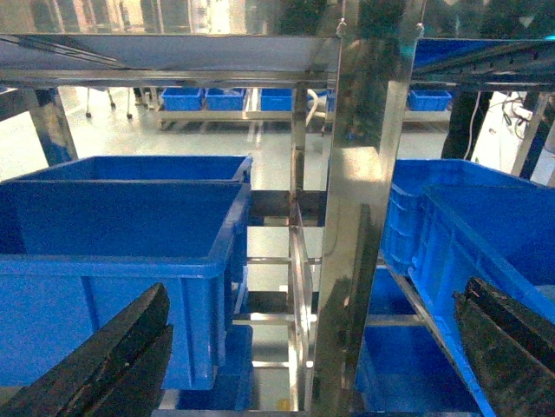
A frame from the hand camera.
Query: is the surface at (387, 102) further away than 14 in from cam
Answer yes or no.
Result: No.
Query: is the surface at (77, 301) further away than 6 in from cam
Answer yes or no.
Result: Yes.
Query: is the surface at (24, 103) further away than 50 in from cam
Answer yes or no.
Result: No.
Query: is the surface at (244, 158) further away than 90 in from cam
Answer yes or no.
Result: No.
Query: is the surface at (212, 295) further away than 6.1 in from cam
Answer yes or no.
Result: Yes.
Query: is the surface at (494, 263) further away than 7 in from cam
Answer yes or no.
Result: Yes.
